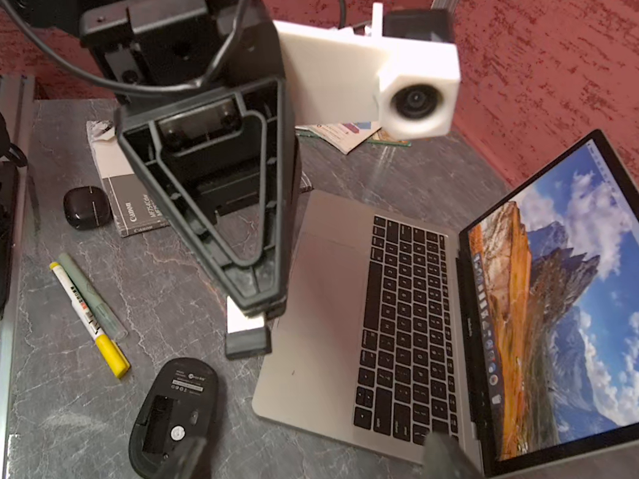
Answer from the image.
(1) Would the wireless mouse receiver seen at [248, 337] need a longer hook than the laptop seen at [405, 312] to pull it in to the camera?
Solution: no
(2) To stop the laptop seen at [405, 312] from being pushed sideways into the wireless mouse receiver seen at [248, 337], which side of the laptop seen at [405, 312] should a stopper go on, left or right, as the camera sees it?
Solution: left
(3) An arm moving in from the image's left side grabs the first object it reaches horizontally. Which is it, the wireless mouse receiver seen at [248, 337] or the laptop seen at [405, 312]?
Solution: the wireless mouse receiver
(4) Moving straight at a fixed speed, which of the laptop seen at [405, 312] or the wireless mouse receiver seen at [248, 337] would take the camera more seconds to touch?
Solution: the laptop
